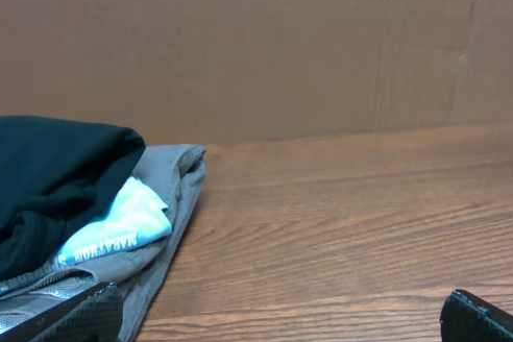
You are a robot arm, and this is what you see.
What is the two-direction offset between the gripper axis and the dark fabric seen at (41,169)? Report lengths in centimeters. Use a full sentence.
To line the gripper up with the dark fabric seen at (41,169) in its own frame, it should move 20.6cm left and 4.2cm down.
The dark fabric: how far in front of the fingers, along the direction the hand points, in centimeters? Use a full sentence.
The axial distance from the jaws to the dark fabric is 18.8cm.
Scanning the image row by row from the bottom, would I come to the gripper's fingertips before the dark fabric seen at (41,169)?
Yes.
